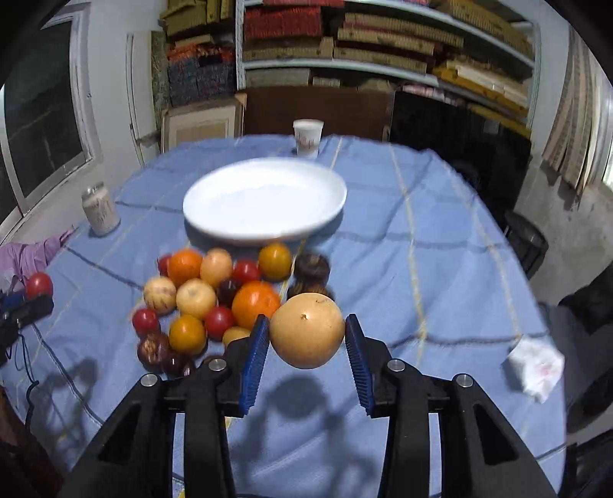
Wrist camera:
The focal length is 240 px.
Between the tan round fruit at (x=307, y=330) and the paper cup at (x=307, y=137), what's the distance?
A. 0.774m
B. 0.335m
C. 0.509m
C.
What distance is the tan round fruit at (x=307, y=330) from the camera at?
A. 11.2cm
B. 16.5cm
A.
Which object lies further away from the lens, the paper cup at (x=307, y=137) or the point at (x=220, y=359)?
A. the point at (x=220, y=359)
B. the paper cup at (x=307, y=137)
B.
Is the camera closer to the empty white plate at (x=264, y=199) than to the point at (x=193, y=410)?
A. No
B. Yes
A.
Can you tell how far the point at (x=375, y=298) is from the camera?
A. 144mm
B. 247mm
B.
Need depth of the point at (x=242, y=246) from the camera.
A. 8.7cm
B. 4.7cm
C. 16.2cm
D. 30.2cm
D.
